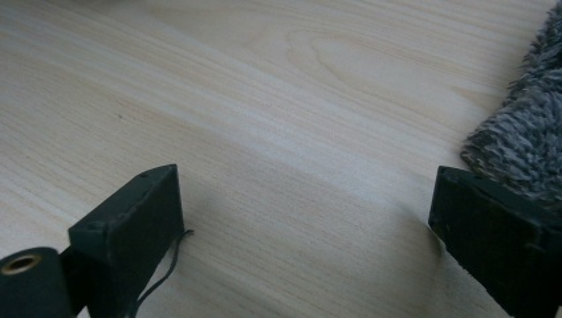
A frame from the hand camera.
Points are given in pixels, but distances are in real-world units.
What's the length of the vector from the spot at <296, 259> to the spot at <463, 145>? 3.2 in
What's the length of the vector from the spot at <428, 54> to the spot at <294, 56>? 2.6 in
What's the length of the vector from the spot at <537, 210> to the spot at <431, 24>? 5.0 in
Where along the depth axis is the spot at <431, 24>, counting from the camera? 6.0 in
